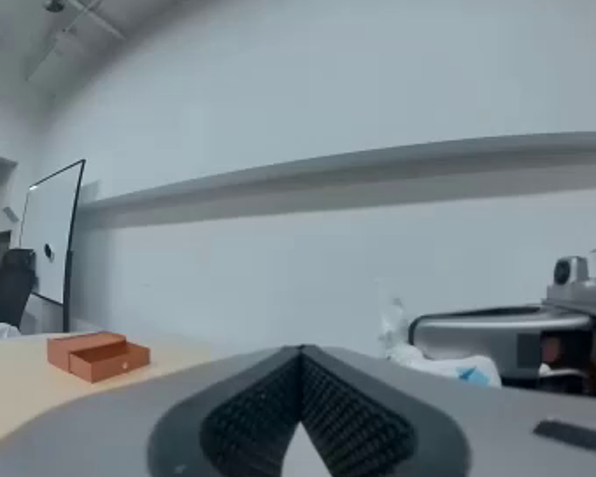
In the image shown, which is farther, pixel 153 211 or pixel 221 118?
pixel 153 211

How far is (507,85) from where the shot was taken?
0.692 metres

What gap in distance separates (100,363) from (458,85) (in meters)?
1.445

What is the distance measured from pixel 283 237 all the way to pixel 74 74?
310.1 cm

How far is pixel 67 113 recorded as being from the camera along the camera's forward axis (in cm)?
194.5

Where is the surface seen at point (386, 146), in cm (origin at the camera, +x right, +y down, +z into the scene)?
(29.8, -30.7, 83.0)

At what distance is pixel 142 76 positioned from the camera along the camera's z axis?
146.6 cm

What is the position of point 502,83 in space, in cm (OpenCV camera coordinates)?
(71.9, -53.2, 69.9)

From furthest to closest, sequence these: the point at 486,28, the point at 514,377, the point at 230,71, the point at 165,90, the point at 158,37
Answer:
the point at 158,37 > the point at 165,90 > the point at 230,71 > the point at 486,28 > the point at 514,377

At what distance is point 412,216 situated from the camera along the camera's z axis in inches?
35.99

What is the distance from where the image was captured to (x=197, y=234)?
4.166 ft

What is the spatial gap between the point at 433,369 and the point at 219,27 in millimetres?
1815

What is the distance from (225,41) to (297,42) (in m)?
0.480

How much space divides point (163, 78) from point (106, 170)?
0.693 meters

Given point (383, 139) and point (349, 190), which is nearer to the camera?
point (383, 139)

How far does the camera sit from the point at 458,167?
2.839ft

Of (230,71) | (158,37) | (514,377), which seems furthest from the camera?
(158,37)

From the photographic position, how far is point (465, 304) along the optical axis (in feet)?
2.660

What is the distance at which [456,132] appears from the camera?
75.0cm

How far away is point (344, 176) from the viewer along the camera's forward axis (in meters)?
1.030

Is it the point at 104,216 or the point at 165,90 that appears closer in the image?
the point at 165,90

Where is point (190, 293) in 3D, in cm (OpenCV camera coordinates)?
(-52.8, 27.6, 123.8)

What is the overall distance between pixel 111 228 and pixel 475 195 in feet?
6.672
